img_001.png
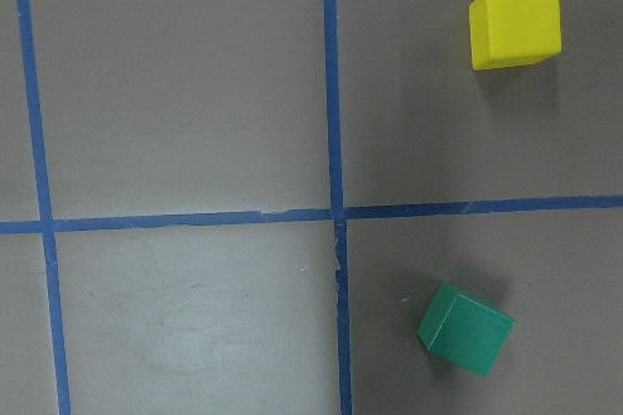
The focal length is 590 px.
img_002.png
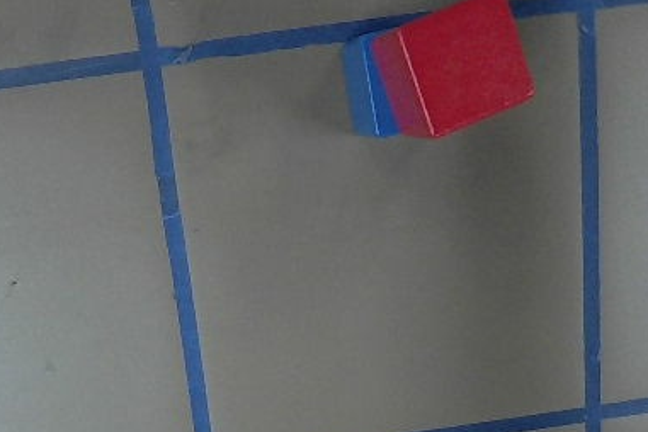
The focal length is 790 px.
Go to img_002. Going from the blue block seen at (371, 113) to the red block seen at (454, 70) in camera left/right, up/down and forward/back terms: 2.6 cm to the right, 0.5 cm up and 5.3 cm back.
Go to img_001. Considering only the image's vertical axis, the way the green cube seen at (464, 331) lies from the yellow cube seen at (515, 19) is down.
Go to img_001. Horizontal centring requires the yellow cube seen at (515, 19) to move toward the left.
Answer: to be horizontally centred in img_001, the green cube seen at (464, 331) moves left.
